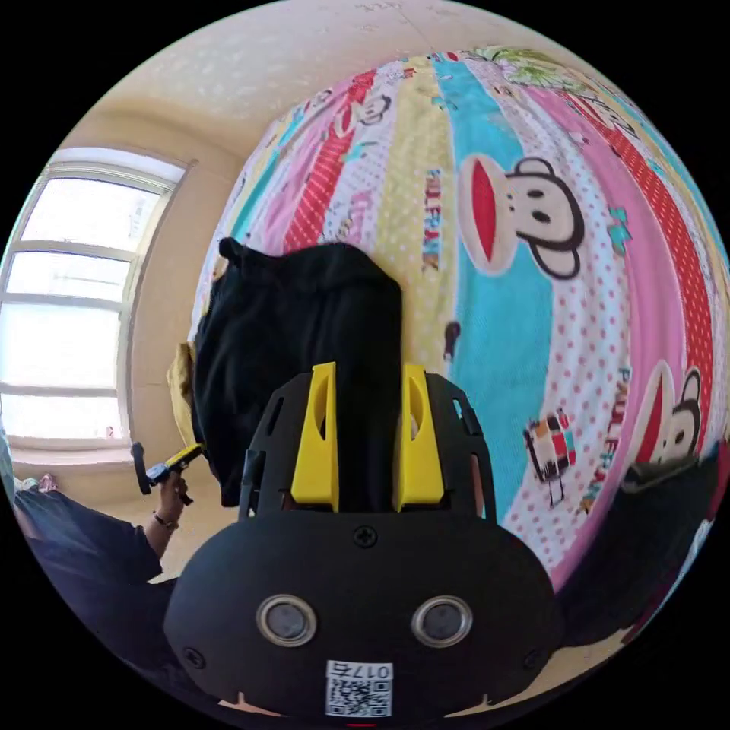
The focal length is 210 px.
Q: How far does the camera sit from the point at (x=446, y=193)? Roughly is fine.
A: Approximately 0.22m
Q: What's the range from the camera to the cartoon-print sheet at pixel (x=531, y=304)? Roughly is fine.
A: Approximately 0.18m
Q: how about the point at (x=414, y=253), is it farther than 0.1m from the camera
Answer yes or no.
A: Yes
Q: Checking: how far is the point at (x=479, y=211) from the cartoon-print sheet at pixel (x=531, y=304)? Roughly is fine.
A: Approximately 0.14m
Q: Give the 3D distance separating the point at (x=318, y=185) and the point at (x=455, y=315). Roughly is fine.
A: Approximately 0.42m
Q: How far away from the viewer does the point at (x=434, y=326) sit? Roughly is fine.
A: Approximately 0.23m
